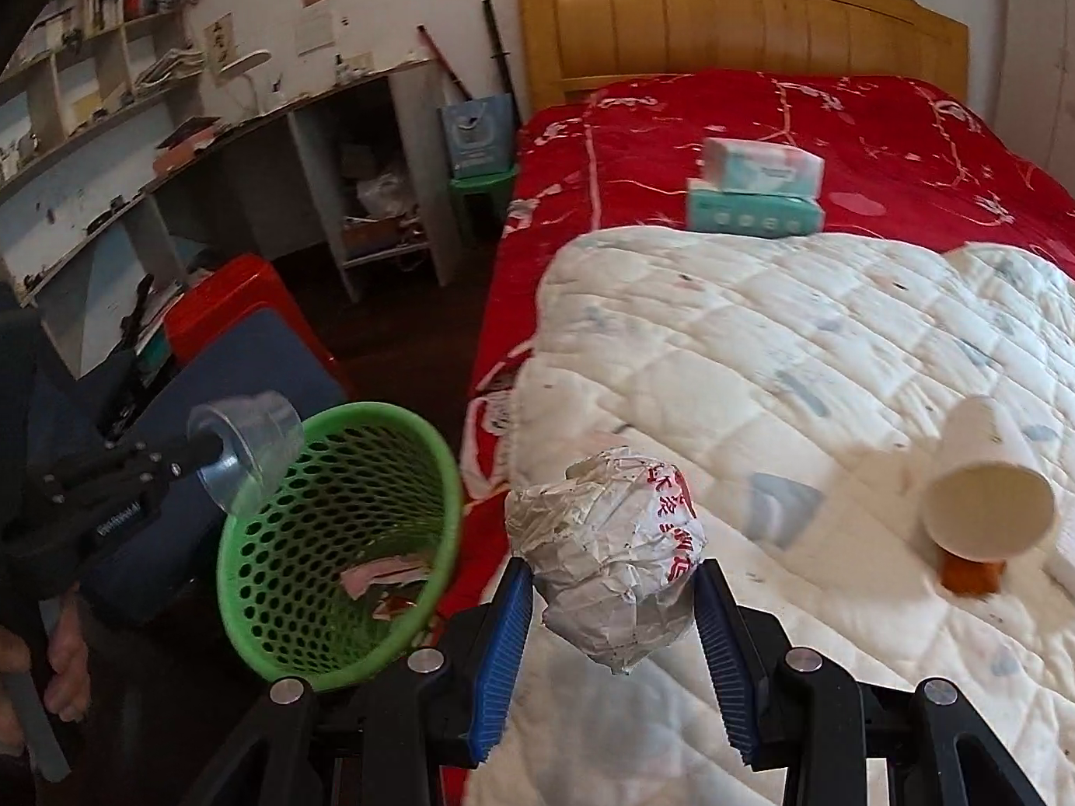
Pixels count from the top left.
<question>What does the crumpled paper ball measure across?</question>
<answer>0.045 meters</answer>
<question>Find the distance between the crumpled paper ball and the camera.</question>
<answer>0.111 meters</answer>
